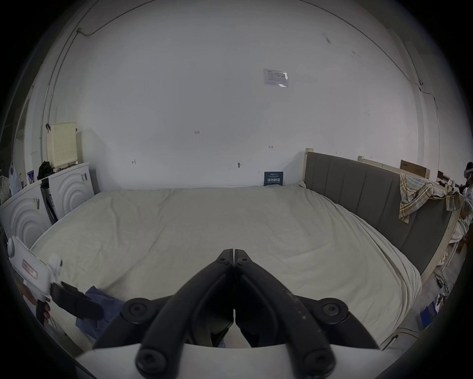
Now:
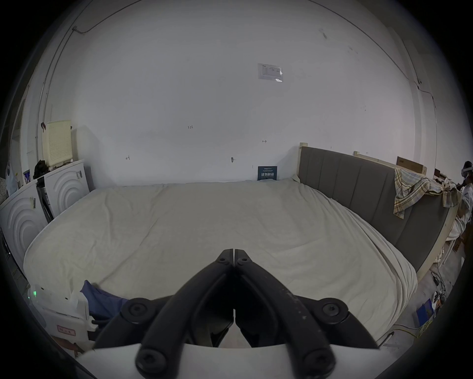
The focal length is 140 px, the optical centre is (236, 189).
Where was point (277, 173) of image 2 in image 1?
[283, 178]
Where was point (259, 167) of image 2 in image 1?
[266, 173]
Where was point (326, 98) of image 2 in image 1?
[330, 103]
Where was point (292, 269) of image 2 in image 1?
[302, 274]
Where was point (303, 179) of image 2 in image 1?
[309, 184]
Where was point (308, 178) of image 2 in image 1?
[314, 183]
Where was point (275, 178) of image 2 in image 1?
[281, 184]
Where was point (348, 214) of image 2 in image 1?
[354, 219]
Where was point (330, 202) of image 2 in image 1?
[336, 208]
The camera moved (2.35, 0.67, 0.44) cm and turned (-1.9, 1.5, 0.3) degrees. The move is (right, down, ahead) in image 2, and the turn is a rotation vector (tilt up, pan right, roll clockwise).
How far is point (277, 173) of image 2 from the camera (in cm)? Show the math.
Match in image 1: (283, 178)
Lens distortion: small
Corrected for the turn = (283, 178) rotated by (1.9, -1.5, -0.3) degrees = (279, 173)
Parallax in x = 279 − 277 = 2 px, too small to triangulate
Estimated depth ≈ 121.9 cm
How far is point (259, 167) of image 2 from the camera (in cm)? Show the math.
Match in image 1: (266, 173)
Lens distortion: small
Corrected for the turn = (266, 173) rotated by (1.9, -1.5, -0.3) degrees = (262, 168)
Parallax in x = 262 − 259 = 3 px, too small to triangulate
Estimated depth ≈ 118.6 cm
